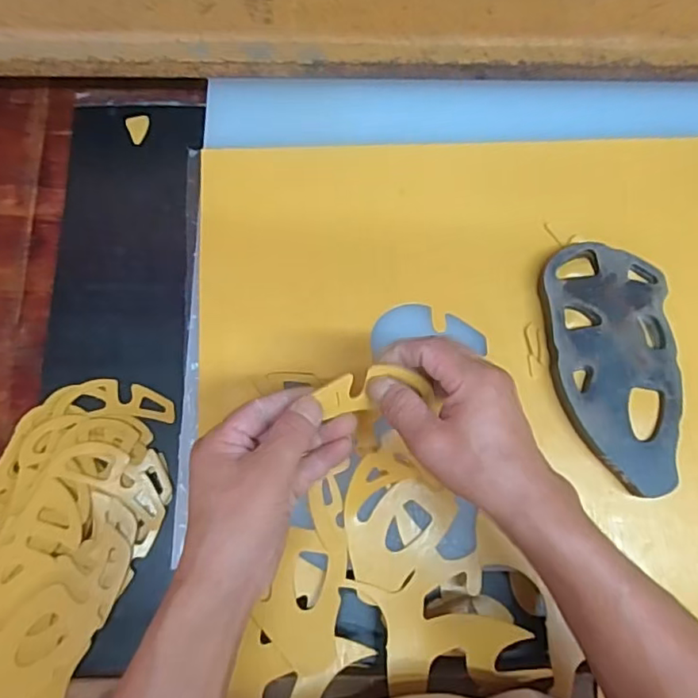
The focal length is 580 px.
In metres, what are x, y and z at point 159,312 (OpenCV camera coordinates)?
(-0.185, -0.035, 0.564)

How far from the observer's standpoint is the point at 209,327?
1.770ft

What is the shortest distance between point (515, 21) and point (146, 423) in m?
0.507

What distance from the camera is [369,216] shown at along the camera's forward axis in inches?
22.74

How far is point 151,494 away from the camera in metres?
0.526

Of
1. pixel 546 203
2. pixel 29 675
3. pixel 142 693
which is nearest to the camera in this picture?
pixel 142 693

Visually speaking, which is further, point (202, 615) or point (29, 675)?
point (29, 675)

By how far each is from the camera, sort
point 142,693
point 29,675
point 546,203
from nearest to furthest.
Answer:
point 142,693
point 29,675
point 546,203

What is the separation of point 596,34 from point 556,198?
151 millimetres

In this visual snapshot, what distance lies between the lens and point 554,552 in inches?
13.52

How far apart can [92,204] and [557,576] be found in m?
0.542

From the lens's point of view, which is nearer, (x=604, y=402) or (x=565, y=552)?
(x=565, y=552)

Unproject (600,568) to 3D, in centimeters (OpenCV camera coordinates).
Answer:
(14.7, 12.8, 33.7)

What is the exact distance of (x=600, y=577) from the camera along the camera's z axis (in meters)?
0.336

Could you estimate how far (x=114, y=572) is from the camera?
0.502 metres

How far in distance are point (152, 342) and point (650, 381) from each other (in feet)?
1.521

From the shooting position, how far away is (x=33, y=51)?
0.535m

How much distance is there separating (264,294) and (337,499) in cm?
20.3

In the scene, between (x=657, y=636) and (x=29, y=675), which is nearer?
(x=657, y=636)

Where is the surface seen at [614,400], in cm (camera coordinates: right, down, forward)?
(23.5, 4.5, 51.1)

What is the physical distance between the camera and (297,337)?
0.550m

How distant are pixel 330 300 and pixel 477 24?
288mm

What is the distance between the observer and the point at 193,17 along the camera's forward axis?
0.522m
